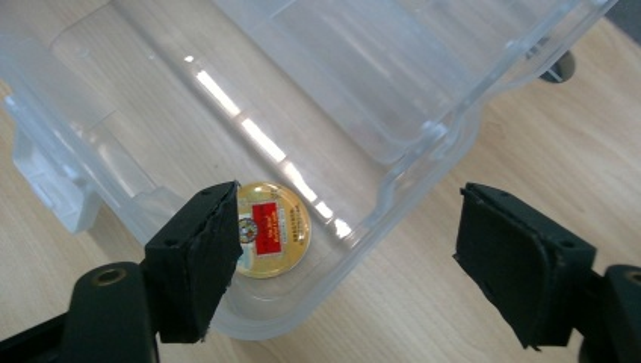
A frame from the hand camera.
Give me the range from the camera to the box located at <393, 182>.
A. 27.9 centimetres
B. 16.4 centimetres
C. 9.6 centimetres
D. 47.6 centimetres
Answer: A.
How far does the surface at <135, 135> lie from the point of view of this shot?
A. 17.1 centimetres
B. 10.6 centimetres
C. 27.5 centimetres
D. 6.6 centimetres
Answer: C.
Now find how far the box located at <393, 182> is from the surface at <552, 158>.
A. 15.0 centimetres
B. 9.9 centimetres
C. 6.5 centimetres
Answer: A.
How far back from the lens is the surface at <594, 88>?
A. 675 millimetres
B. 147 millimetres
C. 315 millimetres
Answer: C.
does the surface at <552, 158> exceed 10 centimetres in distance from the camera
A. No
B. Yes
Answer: B.
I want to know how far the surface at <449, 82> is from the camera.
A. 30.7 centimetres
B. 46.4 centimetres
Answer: A.
